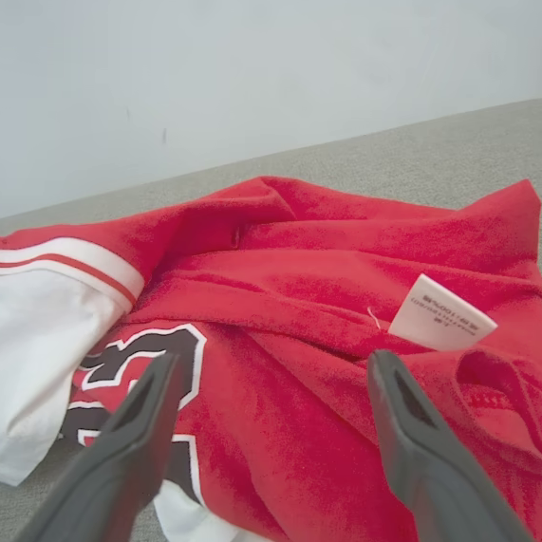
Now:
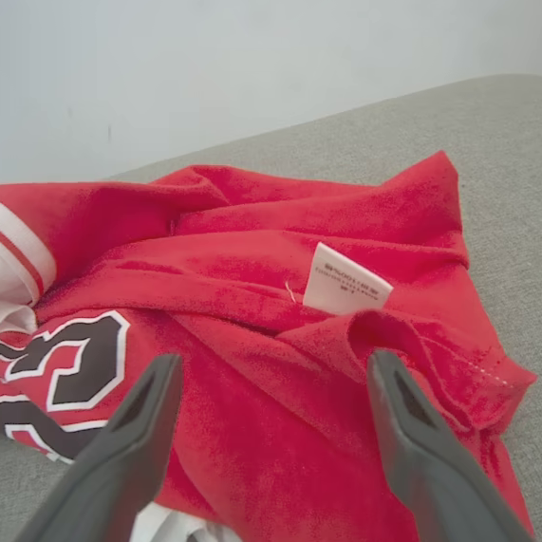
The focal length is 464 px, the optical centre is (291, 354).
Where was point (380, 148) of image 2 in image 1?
[444, 168]
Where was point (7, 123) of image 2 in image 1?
[68, 122]
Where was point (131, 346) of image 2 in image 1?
[208, 361]
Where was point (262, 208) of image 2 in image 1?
[333, 226]
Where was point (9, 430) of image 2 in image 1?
[82, 435]
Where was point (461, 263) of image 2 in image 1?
[538, 295]
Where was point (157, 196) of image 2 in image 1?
[229, 209]
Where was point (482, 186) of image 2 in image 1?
out of view
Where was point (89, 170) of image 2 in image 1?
[144, 171]
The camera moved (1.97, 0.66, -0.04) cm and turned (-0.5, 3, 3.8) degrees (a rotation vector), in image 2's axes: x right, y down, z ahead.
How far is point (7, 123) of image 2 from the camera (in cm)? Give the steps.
Match in image 1: (68, 122)
Lens distortion: too large to triangulate
Depth by eye ≈ 55.6 cm
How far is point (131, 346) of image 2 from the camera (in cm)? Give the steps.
Match in image 1: (208, 361)
Lens distortion: small
With the camera's turn undone = (208, 361) rotated by (0.5, -3, -3.8) degrees = (183, 363)
Disparity in x = 183 - 131 = 52 px
Pixels from centre = 183 - 291 = -108 px
Depth = (focal length * move right - pixels from centre * move ahead) / disparity = (464 * 1.97 - (-108) * (-0.04)) / 52 = (914.08 - 4.32) / 52 = 909.76 / 52 = 17.5 cm
